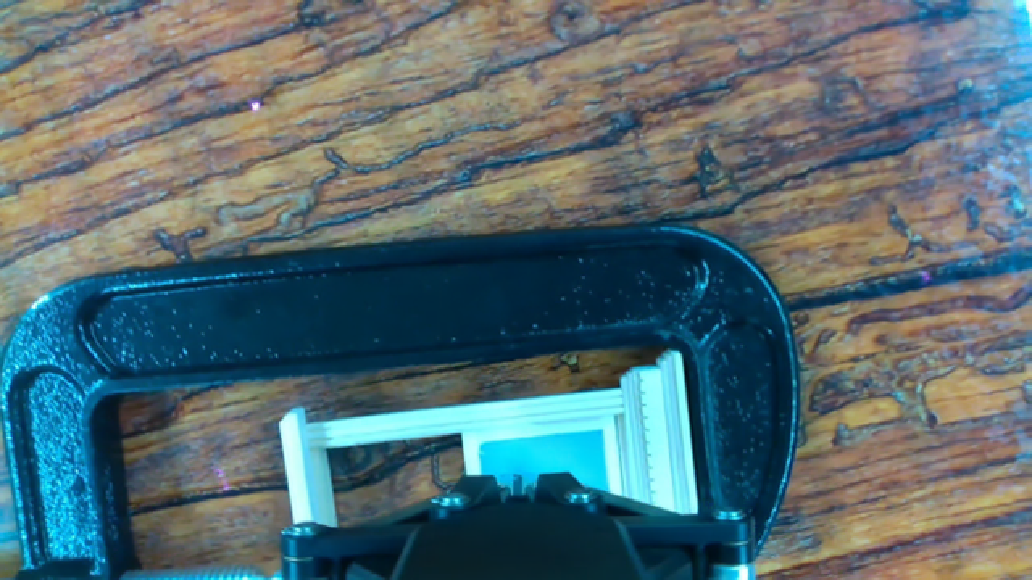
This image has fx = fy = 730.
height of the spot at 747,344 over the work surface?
It's 0.6 in up.
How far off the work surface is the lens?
The camera is at 10.9 in.
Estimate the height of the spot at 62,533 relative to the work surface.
Its height is 0.6 in.
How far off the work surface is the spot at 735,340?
Its height is 0.6 in.
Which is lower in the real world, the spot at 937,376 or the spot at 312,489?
The spot at 937,376 is lower.
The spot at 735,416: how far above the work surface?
Its height is 0.6 in.
